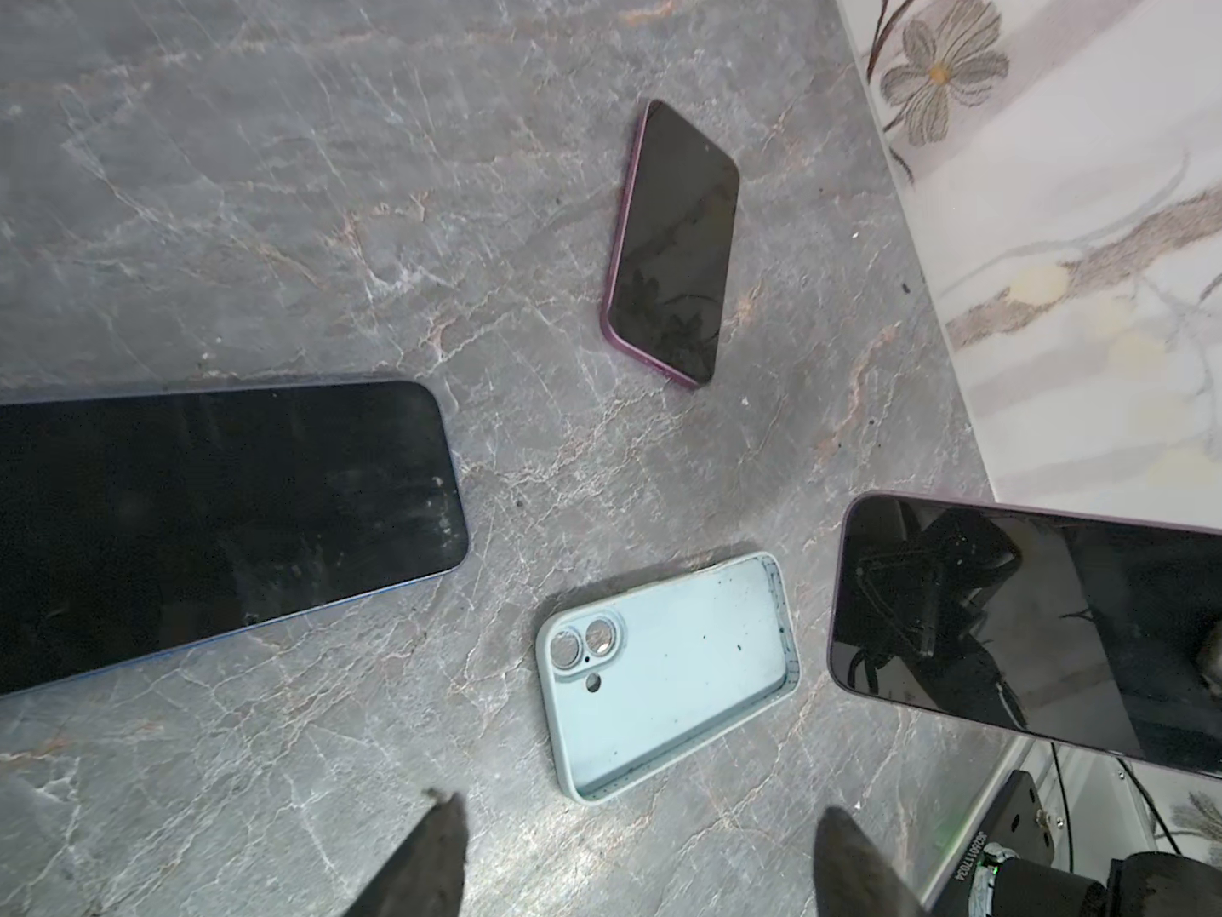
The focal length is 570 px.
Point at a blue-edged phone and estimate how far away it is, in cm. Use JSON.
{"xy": [142, 539], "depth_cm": 16.3}
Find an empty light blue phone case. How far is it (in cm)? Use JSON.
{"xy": [667, 673], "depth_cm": 27.2}
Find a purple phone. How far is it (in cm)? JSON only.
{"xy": [1087, 637], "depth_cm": 18.1}
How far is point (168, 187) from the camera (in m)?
0.188
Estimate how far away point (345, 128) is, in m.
0.225
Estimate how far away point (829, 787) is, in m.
0.327
